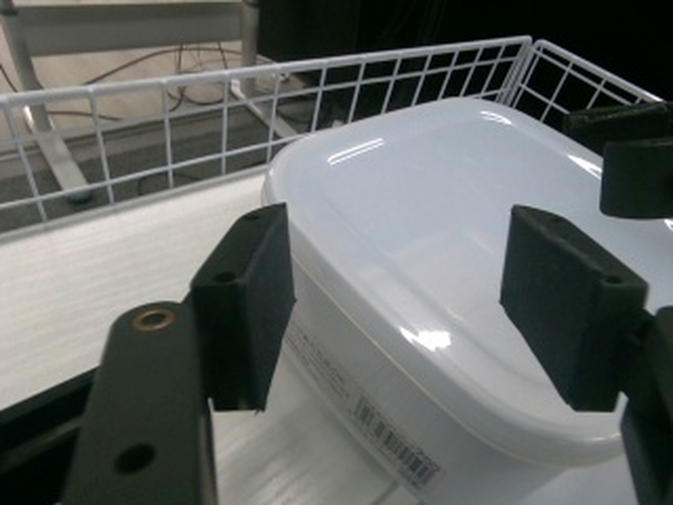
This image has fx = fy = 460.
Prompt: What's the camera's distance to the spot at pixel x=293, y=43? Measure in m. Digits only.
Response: 1.47

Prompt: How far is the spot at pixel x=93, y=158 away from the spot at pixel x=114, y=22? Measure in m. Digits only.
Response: 0.43

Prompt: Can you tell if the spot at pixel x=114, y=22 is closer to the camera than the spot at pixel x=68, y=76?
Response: Yes

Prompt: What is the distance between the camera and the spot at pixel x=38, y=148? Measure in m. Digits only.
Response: 1.51

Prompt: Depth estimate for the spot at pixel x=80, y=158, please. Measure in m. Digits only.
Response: 1.54

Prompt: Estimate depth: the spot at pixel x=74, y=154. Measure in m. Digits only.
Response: 1.54

